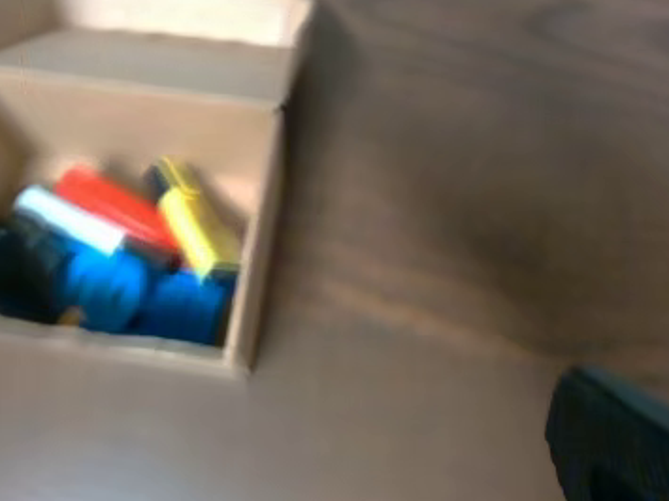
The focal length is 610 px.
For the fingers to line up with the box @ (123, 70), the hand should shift 8.3 cm left.
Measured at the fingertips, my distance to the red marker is 32.4 cm.
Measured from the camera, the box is 37.7 cm away.
